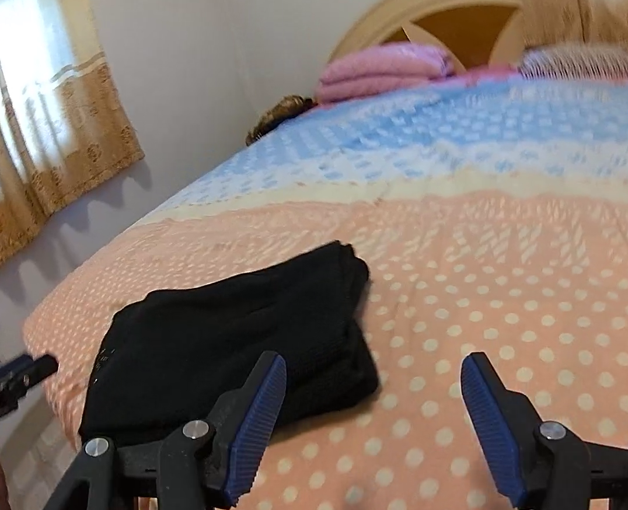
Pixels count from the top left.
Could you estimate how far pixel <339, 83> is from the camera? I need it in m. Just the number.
1.542
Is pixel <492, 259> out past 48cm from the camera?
no
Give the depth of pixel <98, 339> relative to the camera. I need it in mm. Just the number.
415
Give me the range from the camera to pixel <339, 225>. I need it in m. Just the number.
0.450
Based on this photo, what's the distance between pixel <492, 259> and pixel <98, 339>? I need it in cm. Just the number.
48.2
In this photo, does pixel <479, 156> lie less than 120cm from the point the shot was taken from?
yes
